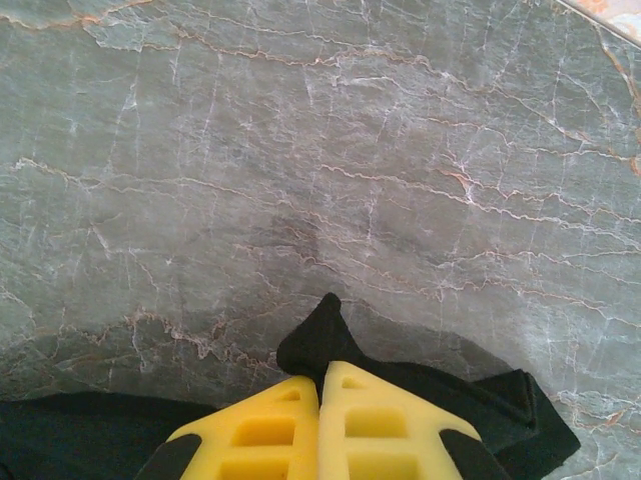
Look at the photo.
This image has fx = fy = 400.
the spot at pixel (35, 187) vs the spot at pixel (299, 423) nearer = spot at pixel (299, 423)
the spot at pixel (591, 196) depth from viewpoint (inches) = 7
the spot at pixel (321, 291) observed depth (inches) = 7
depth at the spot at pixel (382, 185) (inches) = 7
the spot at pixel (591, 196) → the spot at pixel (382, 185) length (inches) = 4
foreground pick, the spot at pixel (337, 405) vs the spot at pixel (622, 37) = spot at pixel (337, 405)
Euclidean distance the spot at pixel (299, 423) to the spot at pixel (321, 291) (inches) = 4
